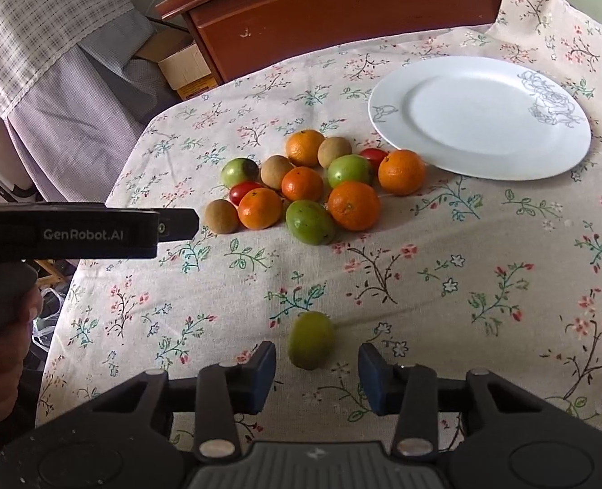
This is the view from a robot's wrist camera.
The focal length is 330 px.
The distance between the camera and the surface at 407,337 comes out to 16.8 centimeters.
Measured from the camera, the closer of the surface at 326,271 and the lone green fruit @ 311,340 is the lone green fruit @ 311,340.
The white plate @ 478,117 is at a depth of 25.2 centimeters.
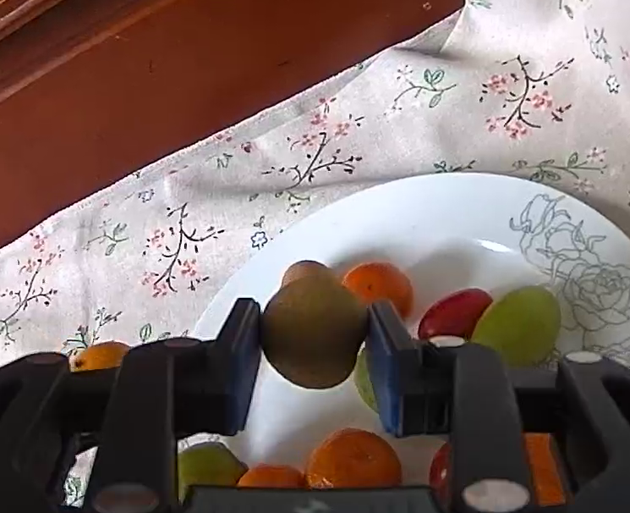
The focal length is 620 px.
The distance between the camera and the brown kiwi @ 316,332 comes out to 13.0 centimeters.
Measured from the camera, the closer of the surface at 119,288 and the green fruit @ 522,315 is the green fruit @ 522,315.
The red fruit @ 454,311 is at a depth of 23.0 centimeters.
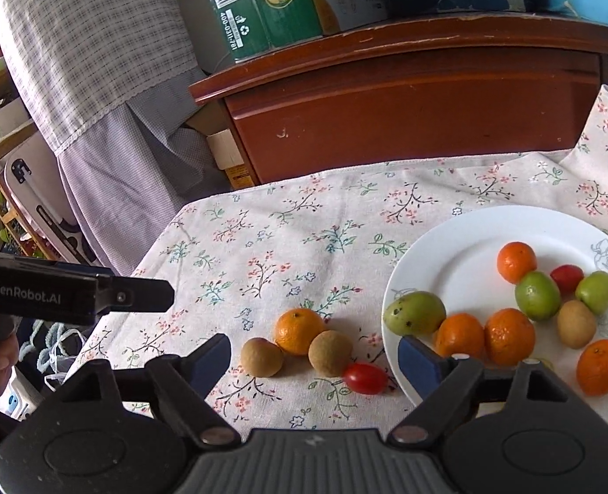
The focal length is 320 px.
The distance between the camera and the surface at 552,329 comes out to 15.7 centimeters.
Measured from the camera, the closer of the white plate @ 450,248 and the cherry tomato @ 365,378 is the cherry tomato.
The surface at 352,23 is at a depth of 32.3 centimeters.
